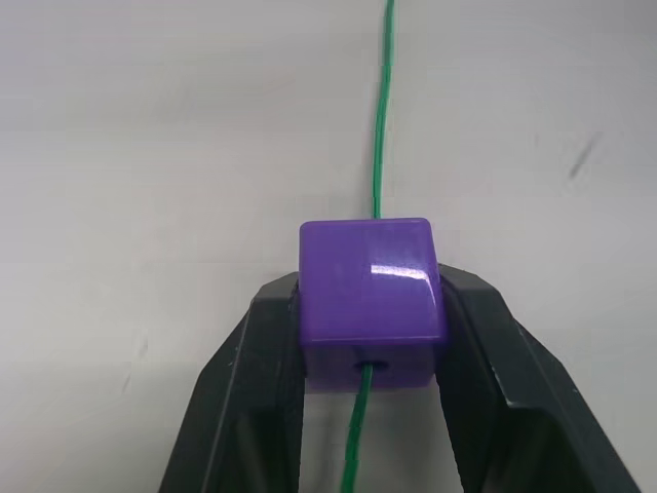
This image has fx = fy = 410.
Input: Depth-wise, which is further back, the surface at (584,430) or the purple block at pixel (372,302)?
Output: The purple block at pixel (372,302)
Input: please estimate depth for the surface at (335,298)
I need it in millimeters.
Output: 77 millimeters
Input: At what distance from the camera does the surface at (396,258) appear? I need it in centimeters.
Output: 8.0 centimeters
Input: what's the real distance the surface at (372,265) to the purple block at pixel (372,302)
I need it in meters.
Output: 0.008 meters
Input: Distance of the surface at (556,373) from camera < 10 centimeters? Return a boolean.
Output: True
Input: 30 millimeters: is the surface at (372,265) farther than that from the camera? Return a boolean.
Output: True
